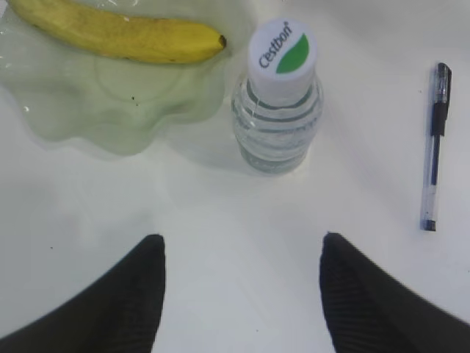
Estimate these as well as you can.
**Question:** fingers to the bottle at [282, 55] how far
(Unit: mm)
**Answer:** 93 mm

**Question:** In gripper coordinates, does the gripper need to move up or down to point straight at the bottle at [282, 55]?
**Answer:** Up

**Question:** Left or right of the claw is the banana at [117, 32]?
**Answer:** Left

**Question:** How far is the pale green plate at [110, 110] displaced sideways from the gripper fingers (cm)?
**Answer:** Left 12.4 cm

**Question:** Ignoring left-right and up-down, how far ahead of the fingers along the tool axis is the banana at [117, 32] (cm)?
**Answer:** 25.4 cm

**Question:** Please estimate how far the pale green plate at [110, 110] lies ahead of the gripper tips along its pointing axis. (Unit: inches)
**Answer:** 9.6 in

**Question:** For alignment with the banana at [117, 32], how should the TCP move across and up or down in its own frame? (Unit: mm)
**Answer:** Left 112 mm; up 66 mm

